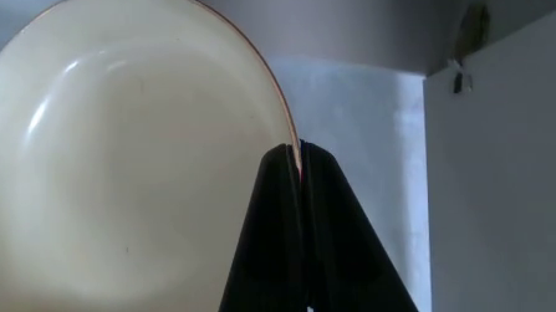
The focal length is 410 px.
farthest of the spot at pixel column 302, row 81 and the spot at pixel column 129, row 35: The spot at pixel column 302, row 81
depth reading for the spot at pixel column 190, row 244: 16.1 cm
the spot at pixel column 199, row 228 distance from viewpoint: 16.1 cm
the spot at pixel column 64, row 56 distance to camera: 16.5 cm
